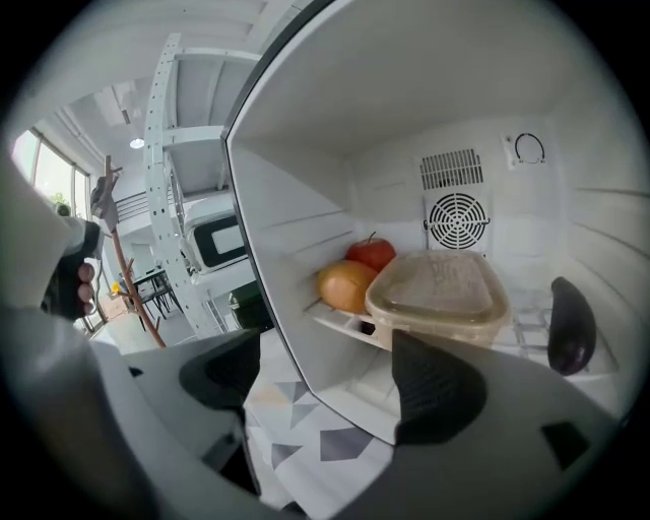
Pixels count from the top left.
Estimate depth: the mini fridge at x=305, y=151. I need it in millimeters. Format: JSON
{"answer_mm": 193}

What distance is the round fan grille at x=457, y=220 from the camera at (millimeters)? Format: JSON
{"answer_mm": 171}

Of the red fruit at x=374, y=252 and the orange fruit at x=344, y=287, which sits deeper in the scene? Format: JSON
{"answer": "red fruit"}

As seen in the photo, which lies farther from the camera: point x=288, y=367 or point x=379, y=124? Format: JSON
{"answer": "point x=288, y=367"}

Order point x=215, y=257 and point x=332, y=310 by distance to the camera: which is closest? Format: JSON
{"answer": "point x=332, y=310"}

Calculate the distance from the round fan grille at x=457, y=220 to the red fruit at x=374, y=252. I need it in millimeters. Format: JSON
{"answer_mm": 129}

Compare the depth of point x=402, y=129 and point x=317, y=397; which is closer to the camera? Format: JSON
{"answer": "point x=402, y=129"}

